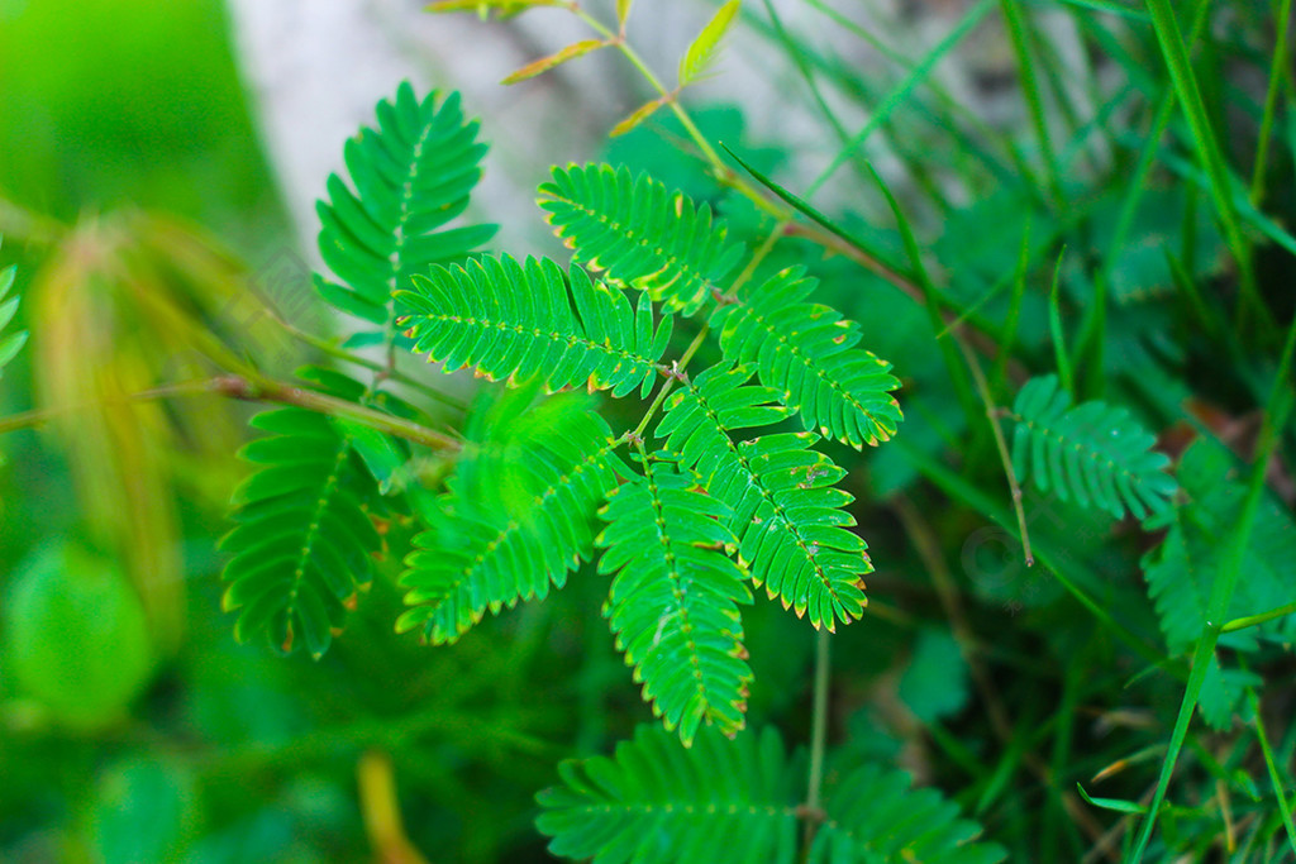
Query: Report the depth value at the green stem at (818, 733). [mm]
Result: about 161 mm
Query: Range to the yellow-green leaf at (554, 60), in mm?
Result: about 135 mm
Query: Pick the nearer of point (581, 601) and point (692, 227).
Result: point (692, 227)
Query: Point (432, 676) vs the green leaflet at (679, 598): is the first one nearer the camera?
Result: no
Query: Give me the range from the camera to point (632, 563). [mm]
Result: about 114 mm
